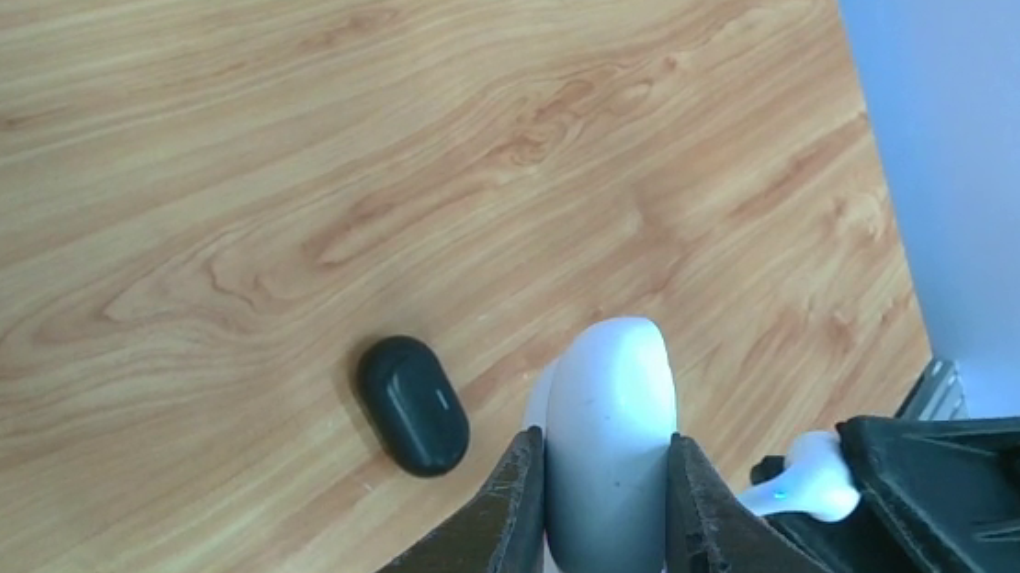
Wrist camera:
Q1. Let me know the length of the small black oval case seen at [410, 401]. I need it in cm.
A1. In real life, the small black oval case seen at [410, 401] is about 6.5 cm long.

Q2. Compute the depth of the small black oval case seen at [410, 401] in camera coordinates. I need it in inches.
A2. From where the picture was taken, the small black oval case seen at [410, 401] is about 13.5 in away.

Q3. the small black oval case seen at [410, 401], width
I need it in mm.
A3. In reality, the small black oval case seen at [410, 401] is 36 mm wide.

